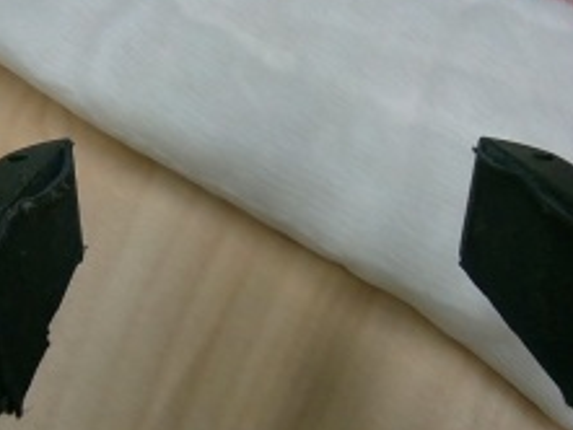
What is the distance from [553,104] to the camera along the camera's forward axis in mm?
164

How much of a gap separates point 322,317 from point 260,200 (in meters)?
0.033

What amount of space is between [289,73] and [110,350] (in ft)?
0.290

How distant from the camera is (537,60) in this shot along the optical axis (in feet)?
0.555

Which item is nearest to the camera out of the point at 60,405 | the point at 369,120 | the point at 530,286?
the point at 530,286

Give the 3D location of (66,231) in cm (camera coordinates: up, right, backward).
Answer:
(-0.3, -3.7, -9.0)

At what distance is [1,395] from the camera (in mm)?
72

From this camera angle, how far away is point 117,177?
15.4 cm

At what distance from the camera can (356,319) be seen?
0.142 m

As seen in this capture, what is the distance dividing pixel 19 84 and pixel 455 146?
0.130 m

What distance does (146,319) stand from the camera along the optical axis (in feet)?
0.456

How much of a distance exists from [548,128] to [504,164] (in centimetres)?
8.7

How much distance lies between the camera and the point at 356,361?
13.8 centimetres

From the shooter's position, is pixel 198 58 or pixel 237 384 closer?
pixel 237 384

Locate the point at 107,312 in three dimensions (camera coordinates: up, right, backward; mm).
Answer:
(-24, -45, -139)

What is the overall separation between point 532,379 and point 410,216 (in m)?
0.046

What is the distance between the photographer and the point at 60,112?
163mm

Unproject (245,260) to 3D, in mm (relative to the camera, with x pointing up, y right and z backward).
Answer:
(-12, -11, -147)

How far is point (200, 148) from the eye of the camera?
147mm

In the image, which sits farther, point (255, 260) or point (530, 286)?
point (255, 260)

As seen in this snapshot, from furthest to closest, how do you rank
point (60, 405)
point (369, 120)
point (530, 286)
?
point (369, 120)
point (60, 405)
point (530, 286)

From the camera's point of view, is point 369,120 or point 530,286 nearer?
point 530,286

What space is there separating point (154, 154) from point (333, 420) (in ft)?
0.264
